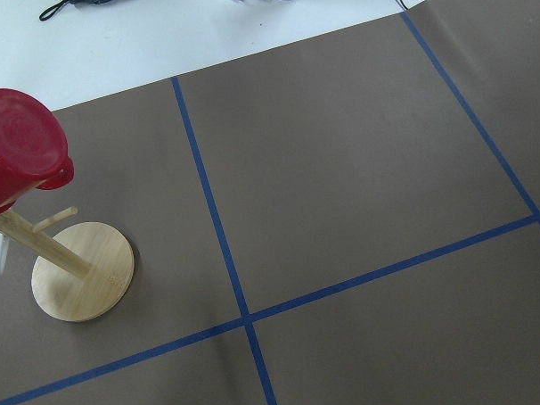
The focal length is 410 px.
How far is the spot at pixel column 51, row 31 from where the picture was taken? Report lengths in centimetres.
Approx. 83.5 cm.
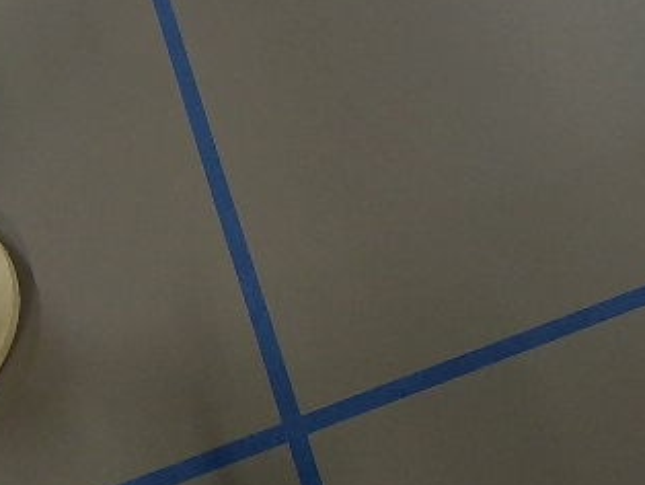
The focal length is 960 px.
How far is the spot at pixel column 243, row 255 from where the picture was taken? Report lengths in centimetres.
Approx. 53.3 cm.
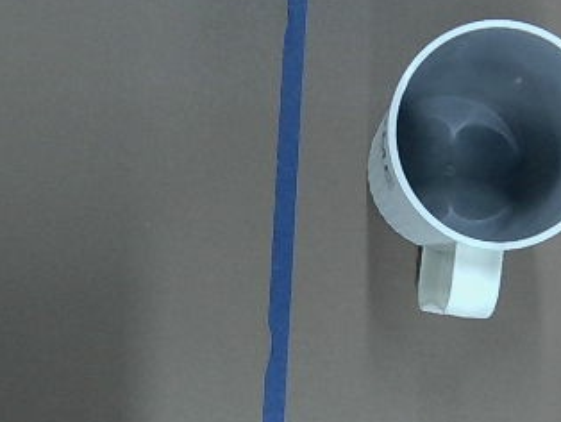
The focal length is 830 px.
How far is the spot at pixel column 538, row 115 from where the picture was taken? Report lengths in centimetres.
Approx. 34.8 cm.
